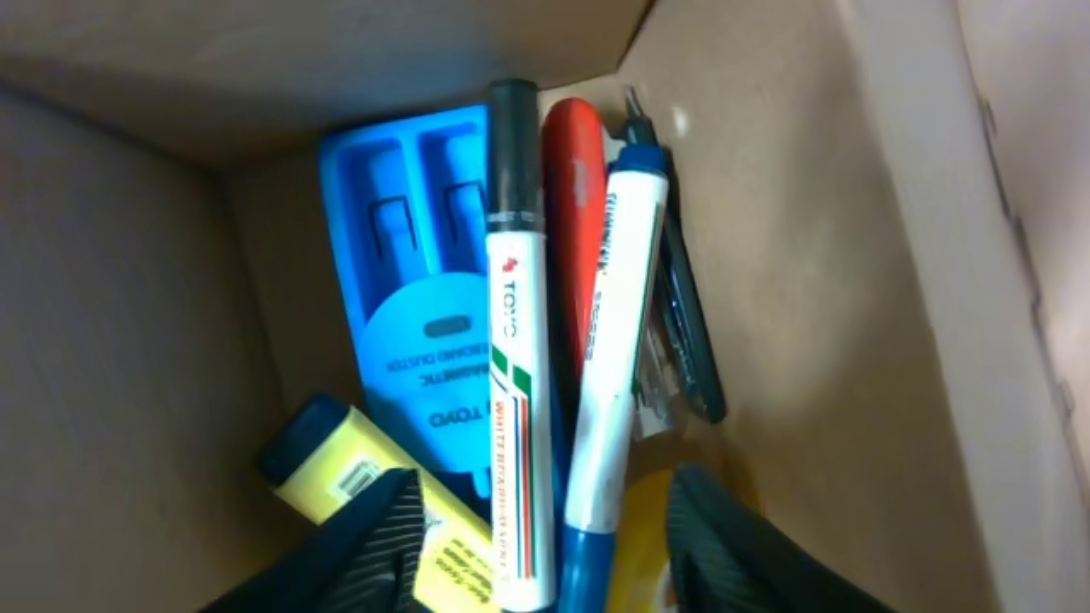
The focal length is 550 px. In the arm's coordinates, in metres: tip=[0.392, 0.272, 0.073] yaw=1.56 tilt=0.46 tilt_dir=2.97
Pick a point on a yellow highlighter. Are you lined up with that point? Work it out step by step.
Yellow highlighter: at (331, 452)
Spot straight below the gripper: (528, 454)
Offset right in the image ≈ -0.045 m
Offset up in the image ≈ 0.002 m
Image right, in the arm's axes = (cos(yaw), sin(yaw)) = (cos(1.56), sin(1.56)) = (0.011, 1.000)
Image up, in the arm's axes = (-sin(yaw), cos(yaw)) = (-1.000, 0.011)
Move = offset right × image right + offset up × image up = -0.045 × (0.011, 1.000) + 0.002 × (-1.000, 0.011) = (-0.002, -0.045) m
Target = tip + move = (0.392, 0.272) + (-0.002, -0.045) = (0.390, 0.227) m
Distance to move = √((-0.002)² + (-0.045)²) = 0.045 m
Lined up (within 0.02 m)? 0.045 ≥ 0.02, so no
